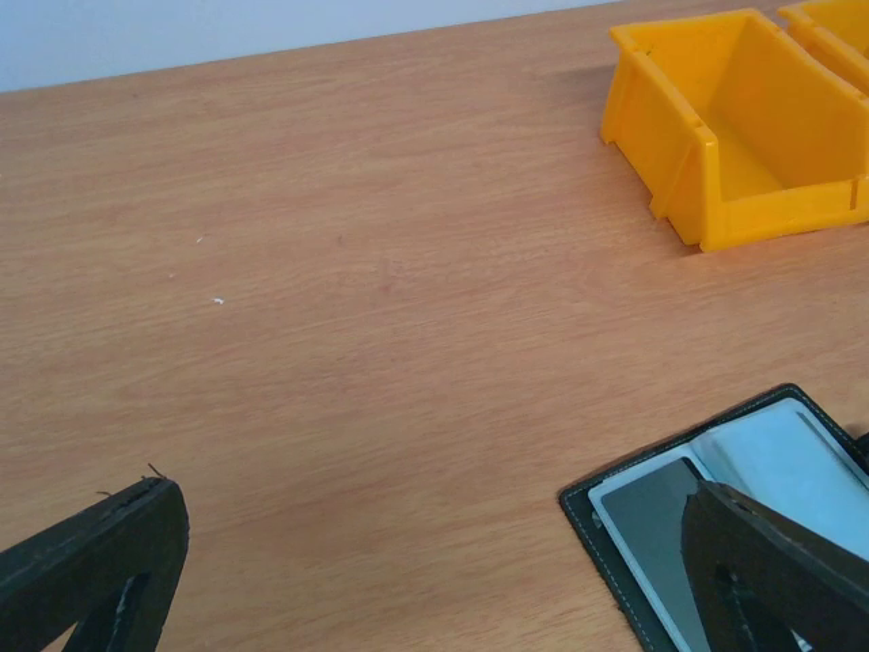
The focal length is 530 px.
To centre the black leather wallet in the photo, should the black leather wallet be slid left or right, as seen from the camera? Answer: left
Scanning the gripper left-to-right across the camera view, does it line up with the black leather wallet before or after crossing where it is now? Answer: after
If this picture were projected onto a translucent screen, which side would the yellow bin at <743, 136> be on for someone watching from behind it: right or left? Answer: left
